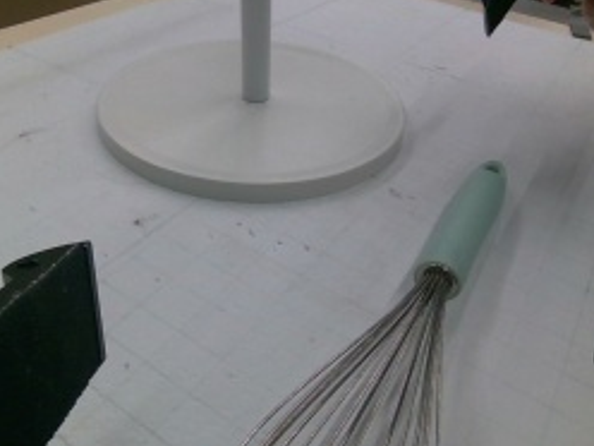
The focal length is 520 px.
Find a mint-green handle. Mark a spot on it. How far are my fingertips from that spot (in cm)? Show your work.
Where the fingertips would meet: at (341, 269), depth ≈ 11.4 cm
Mint-green handle: at (468, 217), depth ≈ 25.7 cm
Forward = object depth − fingertip depth = 25.7 − 11.4 = 14.3 cm
Right of the fingertips ≈ 7.5 cm
Down from the fingertips ≈ -1.6 cm
Straight-line distance = √(forward² + right² + down²) = √(14.3² + 7.5² + (-1.6)²) = 16.2 cm
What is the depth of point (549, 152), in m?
0.360
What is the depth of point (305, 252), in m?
0.262
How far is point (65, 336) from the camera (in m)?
0.083
